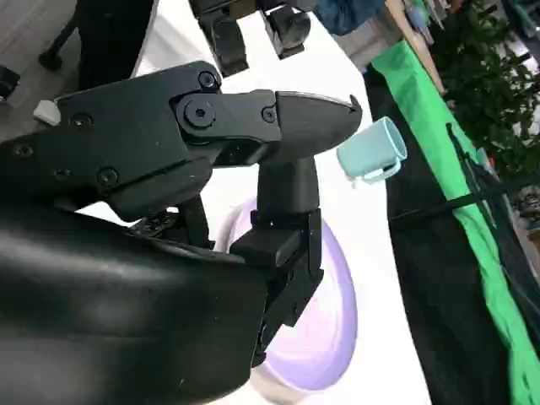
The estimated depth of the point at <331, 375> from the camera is 10.3 inches.
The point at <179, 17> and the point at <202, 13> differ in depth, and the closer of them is the point at <202, 13>.
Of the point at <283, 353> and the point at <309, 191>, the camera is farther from the point at <283, 353>.
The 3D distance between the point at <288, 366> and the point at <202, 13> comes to 10.4 inches.
